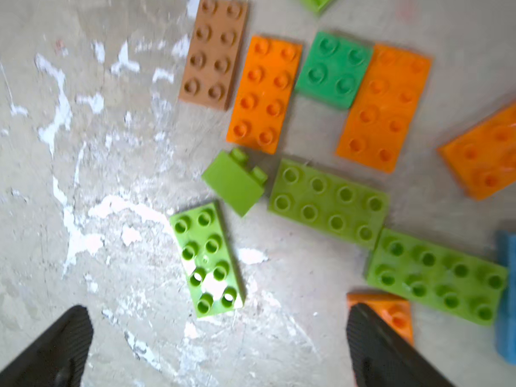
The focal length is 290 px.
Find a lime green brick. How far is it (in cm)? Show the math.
Pixel: (458, 283)
Endpoints: (427, 305), (446, 248)
Size in pixels = √((446 - 427)² + (305 - 248)²) = 60 px
Real size ≈ 3.1 cm
Depth = focal length × real size / size in pixels = 290 × 3.1 / 60 = 15.0 cm
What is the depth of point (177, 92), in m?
0.198
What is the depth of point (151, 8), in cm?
20.2
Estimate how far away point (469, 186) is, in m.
0.154
